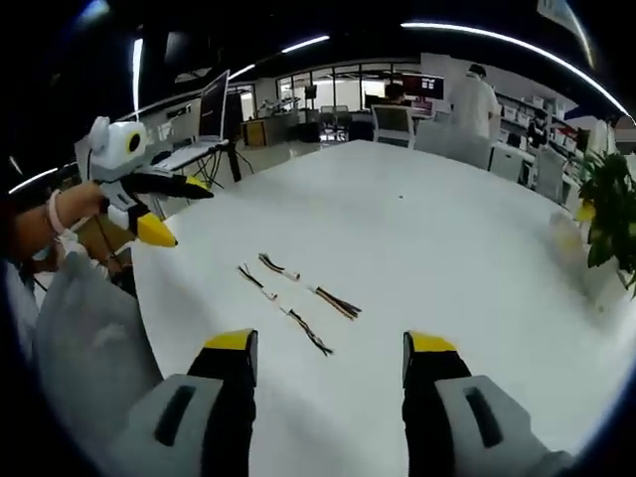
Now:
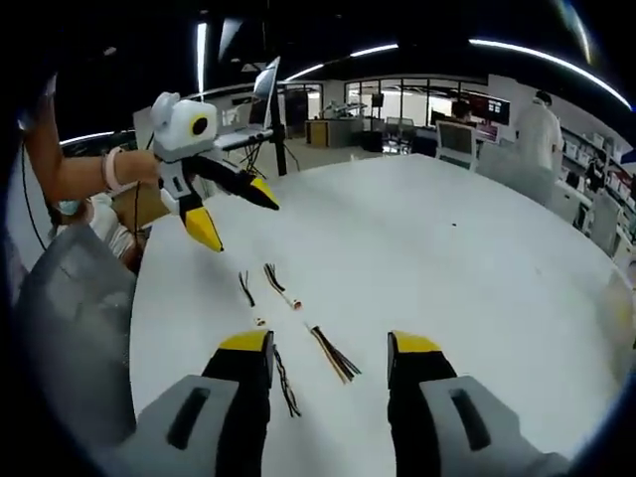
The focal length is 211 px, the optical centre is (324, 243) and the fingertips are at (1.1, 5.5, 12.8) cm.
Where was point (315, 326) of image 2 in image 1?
[317, 287]
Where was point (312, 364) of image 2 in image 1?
[324, 314]
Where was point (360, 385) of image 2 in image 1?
[363, 322]
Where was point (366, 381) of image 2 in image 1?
[366, 320]
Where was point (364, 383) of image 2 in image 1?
[365, 322]
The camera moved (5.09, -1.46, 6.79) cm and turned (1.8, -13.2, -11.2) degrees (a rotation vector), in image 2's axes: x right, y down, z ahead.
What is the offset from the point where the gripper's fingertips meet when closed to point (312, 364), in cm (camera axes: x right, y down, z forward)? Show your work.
Same point in image 1: (324, 314)
Lens distortion: large, but it has little effect on this depth
Without the rotation = (324, 314) rotated by (-1.8, 13.2, 11.2) degrees = (358, 326)
Shift in x = 358 - 312 = 46 px
Pixels from centre = 358 - 324 = 34 px
Depth = (focal length × move right - pixels from centre × move ahead) / shift = (211 × 5.09 - 34 × 6.79) / 46 = (1073.99 - 230.86) / 46 = 843.13 / 46 = 18.3 cm
Right of the camera ≈ -1.2 cm
Down from the camera ≈ 12.0 cm
From the fingertips = (right, down, depth) - fingertips = (-1.2, 12.0, 18.3) - (1.1, 5.5, 12.8) = (-2.3, 6.5, 5.5) cm
Would closing now pinch that exact spot? no
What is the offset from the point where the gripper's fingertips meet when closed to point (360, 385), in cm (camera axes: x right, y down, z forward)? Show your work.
Same point in image 1: (363, 322)
Lens distortion: too large to triangulate
Depth by eye ≈ 15.7 cm
Right of the camera ≈ 3.2 cm
Down from the camera ≈ 12.8 cm
From the fingertips = (right, down, depth) - fingertips = (3.2, 12.8, 15.7) - (1.1, 5.5, 12.8) = (2.1, 7.3, 2.9) cm
Would closing now pinch that exact spot? no
